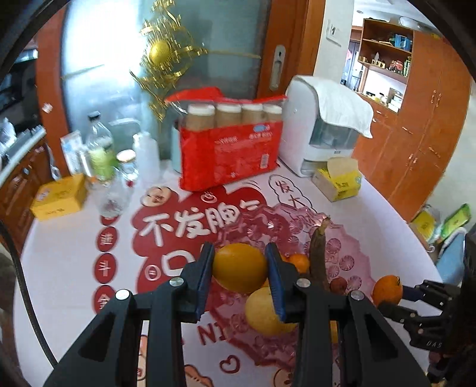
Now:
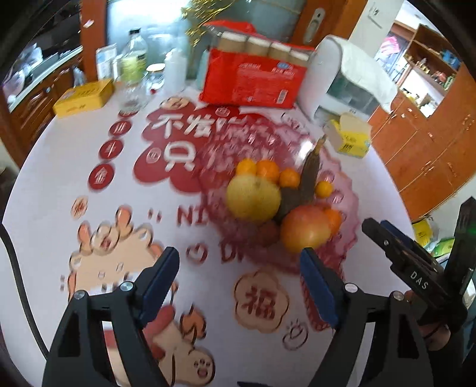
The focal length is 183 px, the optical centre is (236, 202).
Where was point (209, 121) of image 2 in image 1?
[198, 215]
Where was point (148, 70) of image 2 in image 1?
[118, 159]
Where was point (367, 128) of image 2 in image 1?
[354, 163]
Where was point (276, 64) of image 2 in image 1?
[252, 128]
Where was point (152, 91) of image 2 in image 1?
[128, 184]
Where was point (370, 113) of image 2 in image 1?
[353, 146]
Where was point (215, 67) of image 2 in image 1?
[189, 150]
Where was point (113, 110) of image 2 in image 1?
[94, 215]
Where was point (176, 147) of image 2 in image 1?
[173, 257]
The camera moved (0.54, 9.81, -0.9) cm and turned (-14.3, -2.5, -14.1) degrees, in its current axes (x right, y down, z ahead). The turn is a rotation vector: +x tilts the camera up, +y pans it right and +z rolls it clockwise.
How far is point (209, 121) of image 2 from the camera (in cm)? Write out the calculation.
Same point in image 1: (198, 215)
Lens distortion: too large to triangulate
Estimated depth ~ 39.0 cm
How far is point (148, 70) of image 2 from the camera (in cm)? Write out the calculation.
Same point in image 1: (118, 159)
Lens distortion: too large to triangulate
Estimated depth ~ 37.6 cm
